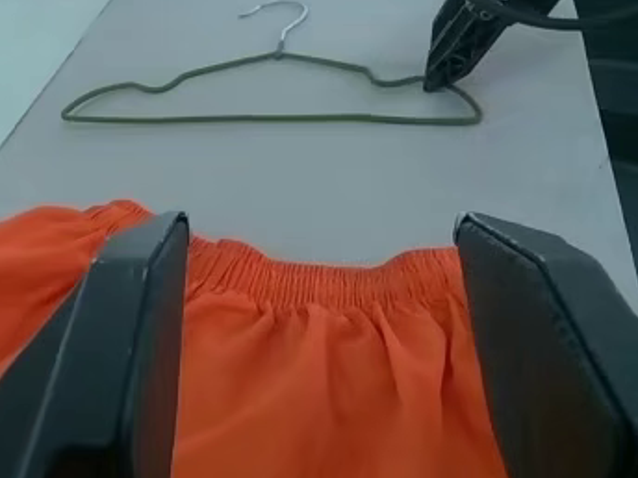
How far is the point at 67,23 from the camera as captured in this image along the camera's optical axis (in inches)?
24.33

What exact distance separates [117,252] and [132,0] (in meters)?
0.618

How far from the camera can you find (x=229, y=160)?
0.443m

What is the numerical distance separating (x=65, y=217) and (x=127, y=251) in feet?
0.969

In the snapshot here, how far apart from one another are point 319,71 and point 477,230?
425 millimetres

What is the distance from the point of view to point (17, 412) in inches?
2.49

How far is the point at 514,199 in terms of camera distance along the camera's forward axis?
393 millimetres

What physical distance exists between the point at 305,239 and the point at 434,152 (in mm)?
99

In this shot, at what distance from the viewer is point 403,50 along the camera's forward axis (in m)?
0.513

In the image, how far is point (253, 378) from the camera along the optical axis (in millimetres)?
296

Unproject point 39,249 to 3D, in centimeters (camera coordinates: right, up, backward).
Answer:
(-13.2, -0.5, -33.6)

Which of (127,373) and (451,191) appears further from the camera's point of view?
(451,191)

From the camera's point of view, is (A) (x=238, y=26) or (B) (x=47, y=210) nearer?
(B) (x=47, y=210)

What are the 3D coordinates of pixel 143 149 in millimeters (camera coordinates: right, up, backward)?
(-113, 58, -462)

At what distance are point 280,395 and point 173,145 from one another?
0.756 feet

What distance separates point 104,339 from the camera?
67 millimetres

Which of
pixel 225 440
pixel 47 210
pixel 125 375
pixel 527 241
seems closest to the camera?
pixel 125 375

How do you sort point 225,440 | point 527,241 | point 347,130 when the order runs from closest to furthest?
point 527,241 → point 225,440 → point 347,130

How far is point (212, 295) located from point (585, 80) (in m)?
0.281

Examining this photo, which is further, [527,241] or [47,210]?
[47,210]

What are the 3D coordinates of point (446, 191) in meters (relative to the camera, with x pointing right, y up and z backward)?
(0.068, 0.026, -0.403)

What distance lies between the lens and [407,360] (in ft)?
0.949

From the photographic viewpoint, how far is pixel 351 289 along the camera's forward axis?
0.337 meters
